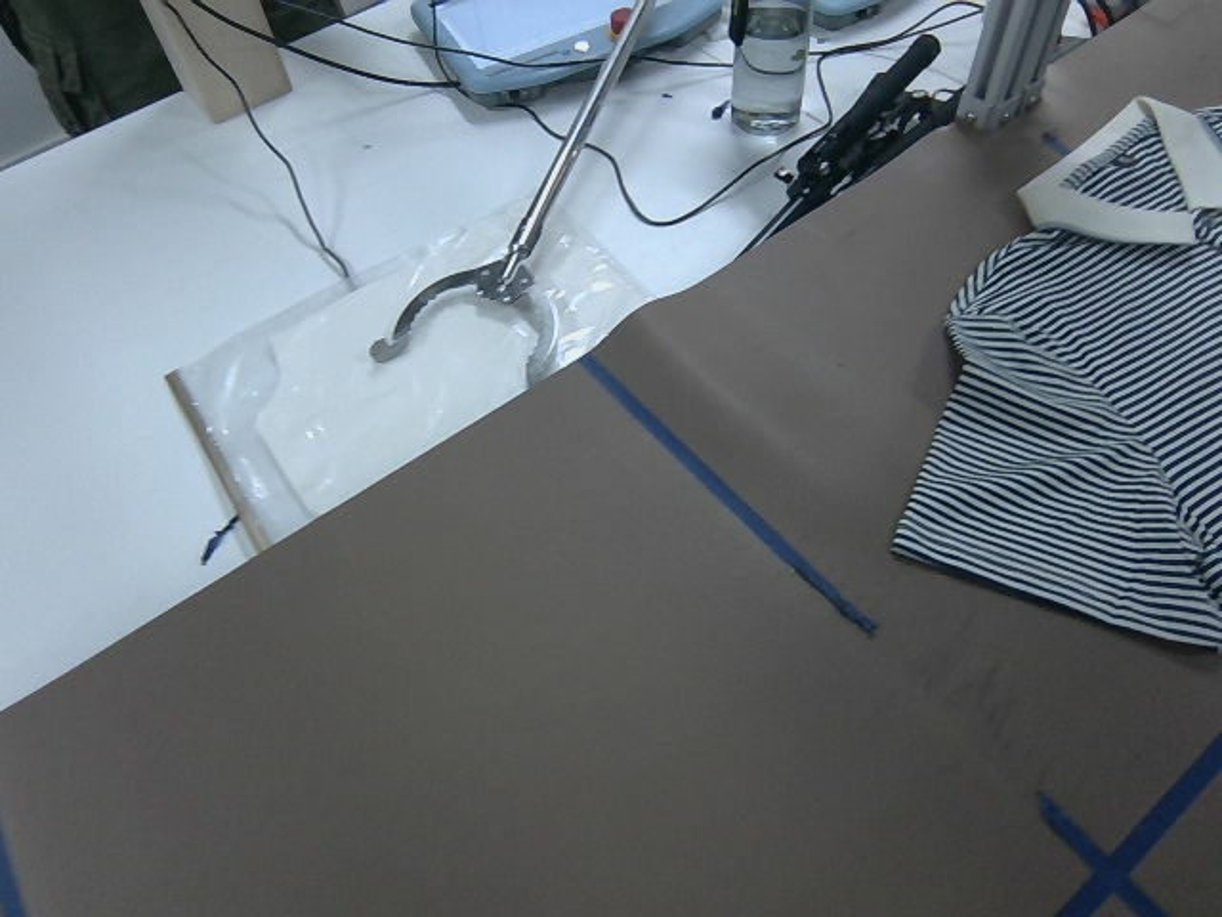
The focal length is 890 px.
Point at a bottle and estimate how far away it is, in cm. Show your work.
Pixel: (772, 67)
Opposite edges: (734, 67), (804, 67)
Size in pixels = 804 - 734 = 70 px
Actual size ≈ 6.6 cm
Distance from the camera = focal length · actual size / size in pixels = 890 · 6.6 / 70 = 83.9 cm
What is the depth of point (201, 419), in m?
0.72
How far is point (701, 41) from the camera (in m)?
0.98
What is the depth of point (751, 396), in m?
0.56
